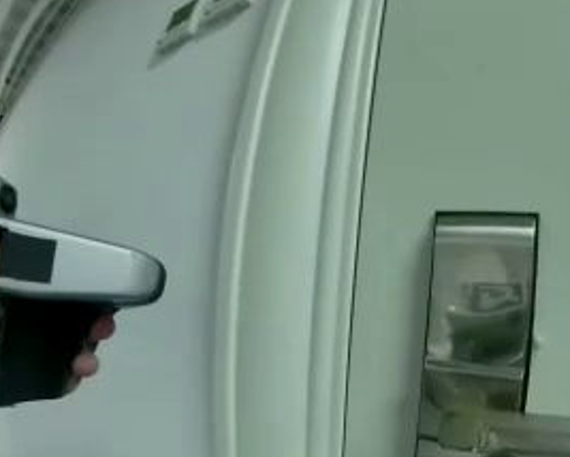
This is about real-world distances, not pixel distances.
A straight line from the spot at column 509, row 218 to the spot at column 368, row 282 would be 10.5 centimetres long.
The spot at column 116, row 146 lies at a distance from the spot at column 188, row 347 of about 37.1 centimetres.
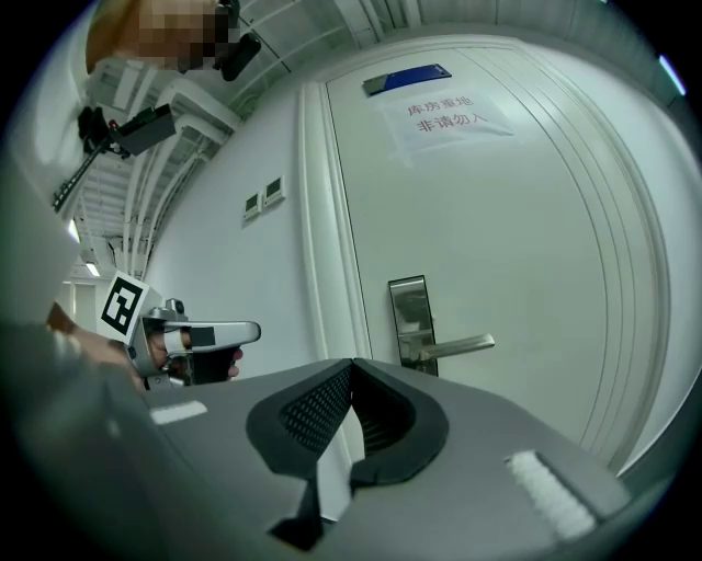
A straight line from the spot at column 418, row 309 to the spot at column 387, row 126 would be 44.7 centimetres long.
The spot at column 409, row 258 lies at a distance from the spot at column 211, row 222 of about 86.9 centimetres.
